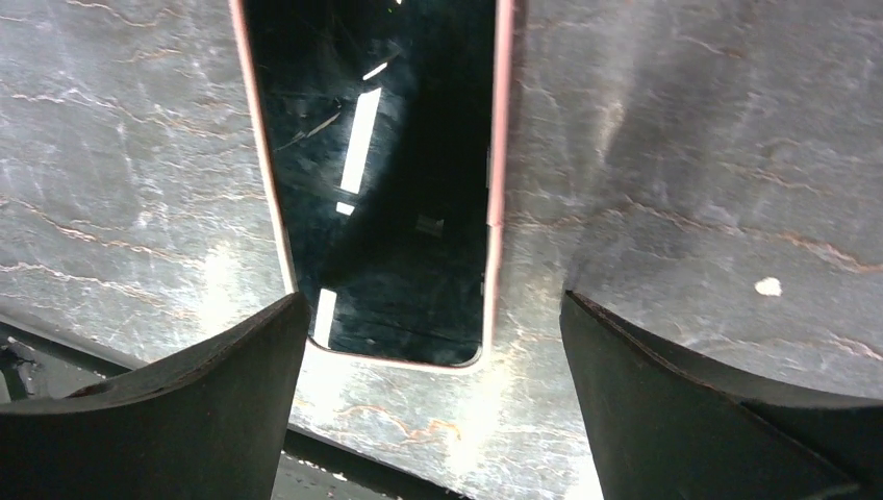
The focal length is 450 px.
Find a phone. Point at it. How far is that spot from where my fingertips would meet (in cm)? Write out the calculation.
Where the fingertips would meet: at (433, 304), depth ≈ 14.9 cm
Phone: at (375, 91), depth ≈ 13.5 cm
Forward = object depth − fingertip depth = 13.5 − 14.9 = -1.4 cm
Right of the fingertips ≈ -1.7 cm
Down from the fingertips ≈ -6.6 cm
Straight-line distance = √(forward² + right² + down²) = √((-1.4)² + (-1.7)² + (-6.6)²) = 7.0 cm
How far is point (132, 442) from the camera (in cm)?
6.4
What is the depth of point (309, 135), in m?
0.146
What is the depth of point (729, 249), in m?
0.134
